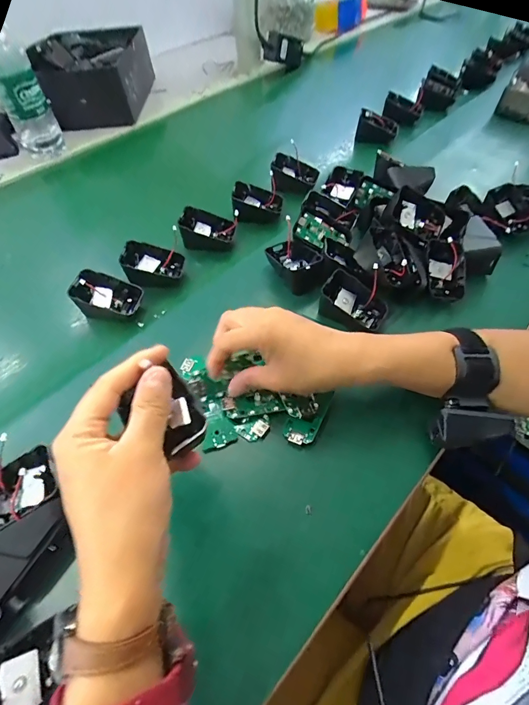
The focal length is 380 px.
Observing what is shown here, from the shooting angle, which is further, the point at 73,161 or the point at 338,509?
the point at 73,161

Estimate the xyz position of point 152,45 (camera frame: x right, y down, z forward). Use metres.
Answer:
(-0.301, -0.828, 1.016)

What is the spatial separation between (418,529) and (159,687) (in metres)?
0.36

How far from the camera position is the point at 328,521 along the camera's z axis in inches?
14.55

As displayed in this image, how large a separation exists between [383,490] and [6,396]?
380mm

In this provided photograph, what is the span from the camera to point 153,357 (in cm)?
23.6

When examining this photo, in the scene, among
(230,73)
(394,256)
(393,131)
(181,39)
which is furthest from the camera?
(181,39)

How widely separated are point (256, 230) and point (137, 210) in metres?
0.36

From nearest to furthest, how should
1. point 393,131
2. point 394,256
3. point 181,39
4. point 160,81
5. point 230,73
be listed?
point 394,256 → point 393,131 → point 230,73 → point 181,39 → point 160,81

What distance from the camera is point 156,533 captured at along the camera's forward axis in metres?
0.19

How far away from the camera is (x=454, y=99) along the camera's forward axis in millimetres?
688

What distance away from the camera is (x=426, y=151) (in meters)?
0.64

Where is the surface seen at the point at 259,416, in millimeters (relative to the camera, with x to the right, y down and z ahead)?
(-5, 57, 340)

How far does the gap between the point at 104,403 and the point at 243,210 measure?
0.36m

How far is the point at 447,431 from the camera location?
0.31m

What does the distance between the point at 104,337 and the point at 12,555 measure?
8.89 inches

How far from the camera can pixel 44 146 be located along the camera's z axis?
638 mm

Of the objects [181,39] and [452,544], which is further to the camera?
[181,39]

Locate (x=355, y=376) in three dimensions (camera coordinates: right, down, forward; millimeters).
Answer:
(72, 19, 300)

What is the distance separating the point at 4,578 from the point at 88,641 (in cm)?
12.0

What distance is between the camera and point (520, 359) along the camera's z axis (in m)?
0.33

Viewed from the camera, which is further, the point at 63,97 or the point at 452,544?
the point at 63,97

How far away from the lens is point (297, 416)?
334 millimetres
